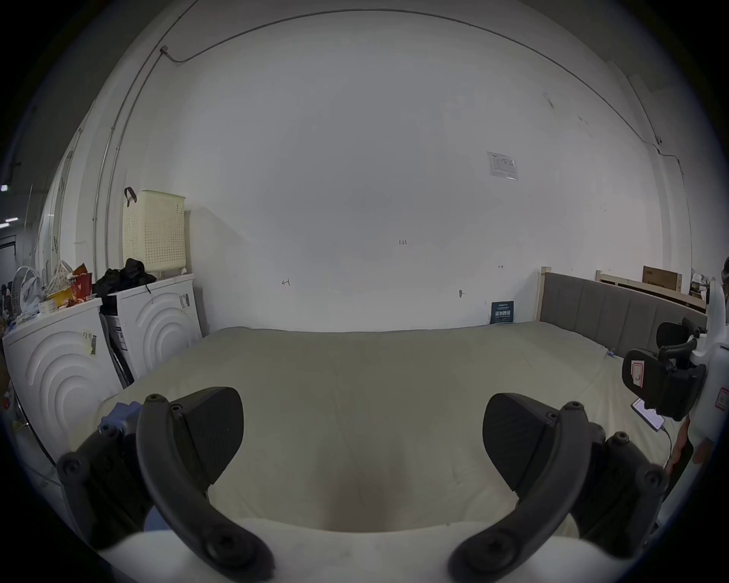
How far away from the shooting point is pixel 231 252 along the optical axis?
110.3 centimetres

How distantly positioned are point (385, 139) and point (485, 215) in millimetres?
708

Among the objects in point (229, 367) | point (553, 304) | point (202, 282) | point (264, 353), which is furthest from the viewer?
point (202, 282)

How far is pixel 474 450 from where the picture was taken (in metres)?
0.346

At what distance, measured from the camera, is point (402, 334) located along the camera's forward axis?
3.438 feet

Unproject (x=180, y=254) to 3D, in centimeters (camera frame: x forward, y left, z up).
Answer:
(97.5, 111.7, 22.9)

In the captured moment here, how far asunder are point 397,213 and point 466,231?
1.315 ft

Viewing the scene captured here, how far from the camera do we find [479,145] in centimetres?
97.9

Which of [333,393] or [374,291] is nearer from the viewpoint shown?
[333,393]

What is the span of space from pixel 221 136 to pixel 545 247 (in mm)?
2279

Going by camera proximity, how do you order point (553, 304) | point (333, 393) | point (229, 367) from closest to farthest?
point (333, 393)
point (229, 367)
point (553, 304)

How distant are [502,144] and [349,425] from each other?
1638 millimetres

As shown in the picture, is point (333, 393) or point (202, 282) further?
point (202, 282)

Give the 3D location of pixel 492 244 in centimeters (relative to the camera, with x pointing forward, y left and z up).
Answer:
(109.1, -73.9, 28.0)

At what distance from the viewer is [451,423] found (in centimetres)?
44.1

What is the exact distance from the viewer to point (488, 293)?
114.2 cm

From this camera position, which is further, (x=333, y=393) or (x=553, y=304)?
(x=553, y=304)

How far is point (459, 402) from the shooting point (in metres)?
0.514

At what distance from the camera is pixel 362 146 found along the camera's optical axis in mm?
1000

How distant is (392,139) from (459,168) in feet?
1.365

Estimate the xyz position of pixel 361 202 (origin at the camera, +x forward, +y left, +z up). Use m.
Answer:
(1.060, 0.021, 0.467)

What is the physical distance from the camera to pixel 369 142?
39.18 inches

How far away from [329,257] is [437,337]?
68.2 centimetres
